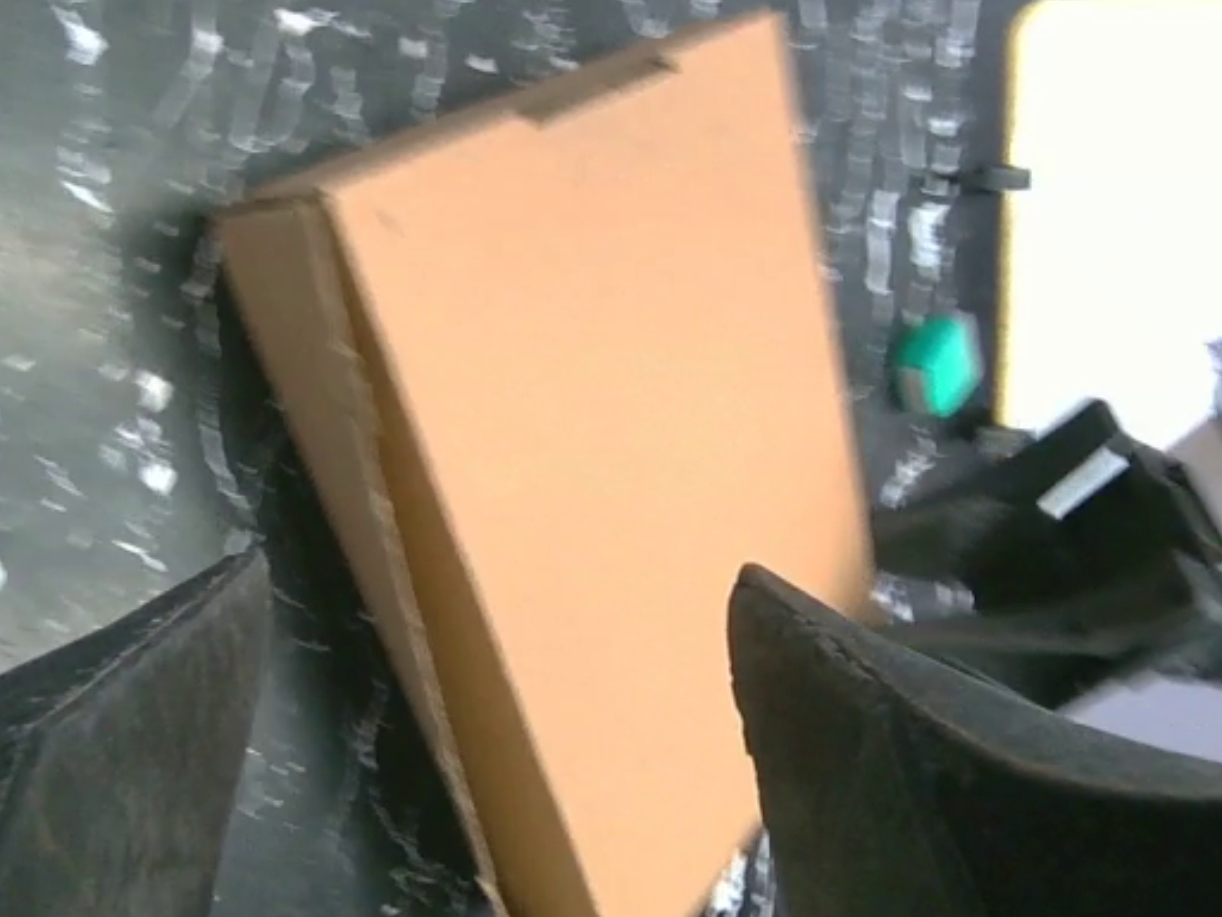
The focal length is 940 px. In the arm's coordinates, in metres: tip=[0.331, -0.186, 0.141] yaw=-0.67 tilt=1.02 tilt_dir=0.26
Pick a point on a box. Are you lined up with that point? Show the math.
Box: at (539, 325)
Where the gripper would land, going straight down: (160, 494)
Error right in the image ~ 0.073 m
Error up in the image ~ 0.044 m
Image right, in the arm's axes = (cos(yaw), sin(yaw)) = (cos(-0.67), sin(-0.67)) = (0.784, -0.621)
Image up, in the arm's axes = (-sin(yaw), cos(yaw)) = (0.621, 0.784)
Move = error right * image right + error up * image up = 0.073 * (0.784, -0.621) + 0.044 * (0.621, 0.784) = (0.085, -0.011) m
New position = tip + move = (0.331, -0.186) + (0.085, -0.011) = (0.416, -0.197) m
Distance to move = sqrt(0.085**2 + (-0.011)**2) = 0.086 m
Lined up (within 0.02 m)? 0.086 >= 0.02, so no
